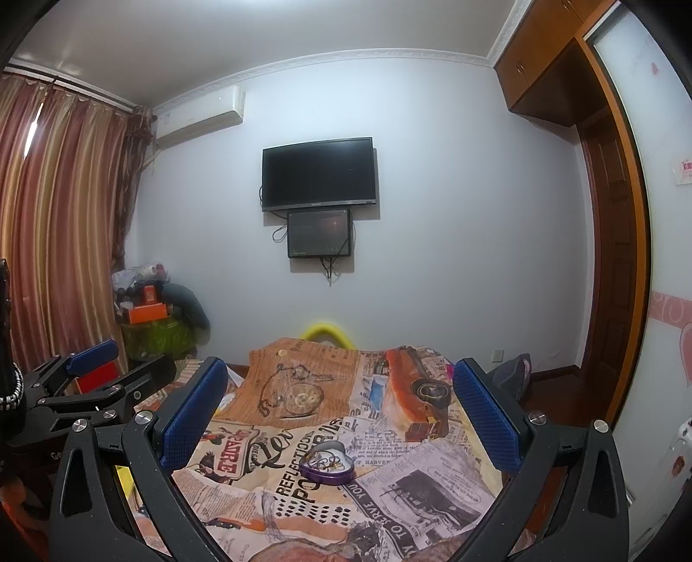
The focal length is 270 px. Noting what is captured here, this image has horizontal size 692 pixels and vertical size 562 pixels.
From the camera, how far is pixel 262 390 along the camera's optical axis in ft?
2.650

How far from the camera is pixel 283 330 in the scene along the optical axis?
5.727 feet

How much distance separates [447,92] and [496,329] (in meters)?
1.669

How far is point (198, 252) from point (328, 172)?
1.089 metres

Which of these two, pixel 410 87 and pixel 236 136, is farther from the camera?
pixel 236 136

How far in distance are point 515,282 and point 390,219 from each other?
3.082 feet

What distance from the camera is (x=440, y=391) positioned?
780mm

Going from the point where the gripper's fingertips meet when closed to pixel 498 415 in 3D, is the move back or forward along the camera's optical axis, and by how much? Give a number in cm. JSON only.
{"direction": "back", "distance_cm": 4.9}

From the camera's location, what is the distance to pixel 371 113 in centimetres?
148.6

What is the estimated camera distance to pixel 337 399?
732mm

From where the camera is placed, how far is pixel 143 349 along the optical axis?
1431 mm

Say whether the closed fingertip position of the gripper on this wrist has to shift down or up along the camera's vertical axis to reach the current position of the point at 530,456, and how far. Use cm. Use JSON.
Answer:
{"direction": "down", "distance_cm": 1.6}

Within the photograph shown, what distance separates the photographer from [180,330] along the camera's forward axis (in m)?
1.625

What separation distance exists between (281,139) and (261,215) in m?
0.545

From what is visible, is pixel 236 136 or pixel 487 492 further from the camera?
pixel 236 136

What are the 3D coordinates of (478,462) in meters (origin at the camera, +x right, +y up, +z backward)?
(0.303, -0.379, -0.422)

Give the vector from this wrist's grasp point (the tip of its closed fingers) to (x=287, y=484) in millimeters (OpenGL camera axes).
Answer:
(-87, -309, -236)

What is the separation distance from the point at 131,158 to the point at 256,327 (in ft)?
5.940

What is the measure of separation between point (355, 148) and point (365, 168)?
0.150 metres

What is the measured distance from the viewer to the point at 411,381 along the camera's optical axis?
2.823ft

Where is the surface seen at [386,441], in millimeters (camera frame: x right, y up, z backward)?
(103, -327, -490)

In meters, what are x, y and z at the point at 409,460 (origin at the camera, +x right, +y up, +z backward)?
(0.140, -0.338, -0.425)

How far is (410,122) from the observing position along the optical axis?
4.783 feet

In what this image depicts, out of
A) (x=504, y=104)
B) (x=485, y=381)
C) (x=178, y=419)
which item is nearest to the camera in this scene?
(x=178, y=419)

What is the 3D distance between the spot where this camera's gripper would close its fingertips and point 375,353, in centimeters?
97.7

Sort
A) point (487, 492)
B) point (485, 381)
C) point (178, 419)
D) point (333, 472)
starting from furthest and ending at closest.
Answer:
point (333, 472) → point (487, 492) → point (485, 381) → point (178, 419)
